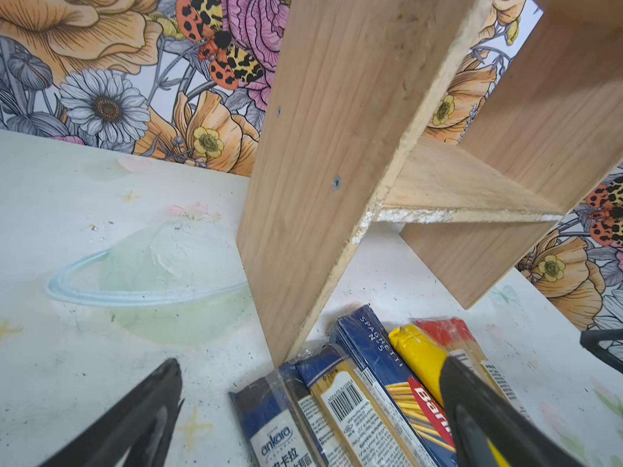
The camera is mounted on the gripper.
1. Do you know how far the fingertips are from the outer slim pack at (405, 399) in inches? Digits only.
9.3
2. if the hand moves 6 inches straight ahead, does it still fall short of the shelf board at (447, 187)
yes
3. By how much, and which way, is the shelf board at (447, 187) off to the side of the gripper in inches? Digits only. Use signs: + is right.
5.4
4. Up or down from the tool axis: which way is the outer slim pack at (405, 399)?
down
